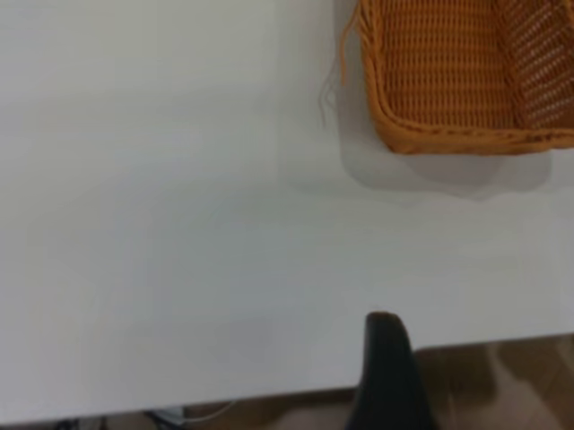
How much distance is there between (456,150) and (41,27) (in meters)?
0.42

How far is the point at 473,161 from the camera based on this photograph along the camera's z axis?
0.54 metres

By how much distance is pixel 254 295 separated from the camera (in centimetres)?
47.6

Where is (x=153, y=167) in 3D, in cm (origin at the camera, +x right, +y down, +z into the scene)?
(-13.0, -5.1, 51.3)

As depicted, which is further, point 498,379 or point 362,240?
point 498,379

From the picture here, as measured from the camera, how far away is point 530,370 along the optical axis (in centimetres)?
129.4

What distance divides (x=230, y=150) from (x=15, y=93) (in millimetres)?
211

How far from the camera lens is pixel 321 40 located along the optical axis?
0.57 meters

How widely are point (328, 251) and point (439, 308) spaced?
10.8cm

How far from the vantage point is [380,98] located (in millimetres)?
444

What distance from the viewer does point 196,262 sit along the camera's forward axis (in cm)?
48.3

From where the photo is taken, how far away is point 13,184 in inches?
19.59

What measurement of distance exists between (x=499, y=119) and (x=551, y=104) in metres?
0.05

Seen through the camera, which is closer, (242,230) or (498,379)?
(242,230)

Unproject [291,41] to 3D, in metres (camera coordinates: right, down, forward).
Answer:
(-0.001, -0.187, 0.572)

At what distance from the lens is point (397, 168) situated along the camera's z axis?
530mm

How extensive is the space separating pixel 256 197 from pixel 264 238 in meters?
0.04

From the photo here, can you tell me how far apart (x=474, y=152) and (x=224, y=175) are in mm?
235

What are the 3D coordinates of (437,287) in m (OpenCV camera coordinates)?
(0.128, 0.058, 0.490)

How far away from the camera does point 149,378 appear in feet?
1.46
